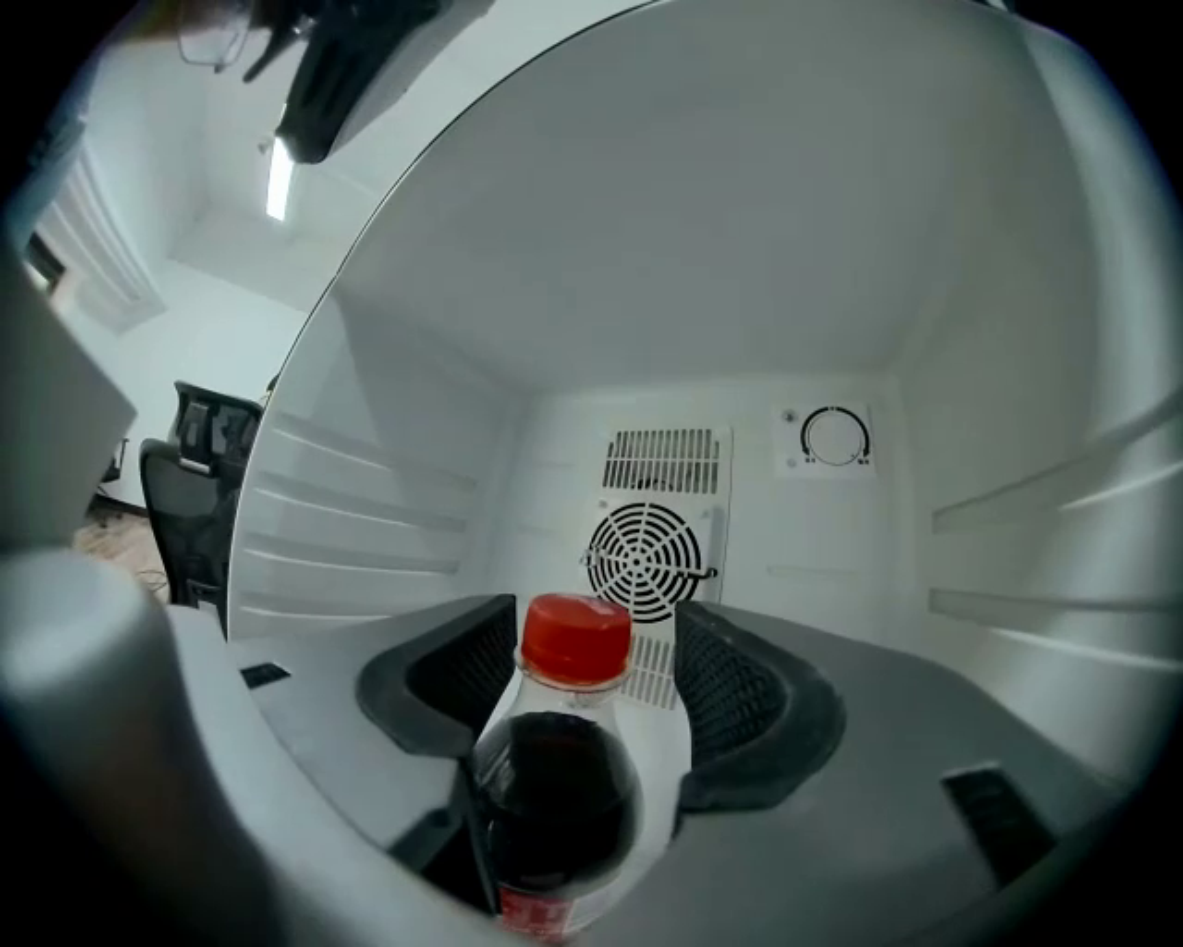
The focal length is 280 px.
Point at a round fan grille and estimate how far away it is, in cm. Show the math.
Location: (642, 557)
Endpoints: (597, 527), (693, 593)
Apparent span = √((693 − 597)² + (593 − 527)²) = 116 px
Physical span ≈ 8.1 cm
Depth = focal length × physical span / apparent span = 280 × 8.1 / 116 = 19.6 cm
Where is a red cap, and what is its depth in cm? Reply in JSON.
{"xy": [577, 639], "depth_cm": 6.6}
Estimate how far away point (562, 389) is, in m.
0.258
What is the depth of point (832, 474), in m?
0.143
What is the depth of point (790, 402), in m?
0.168
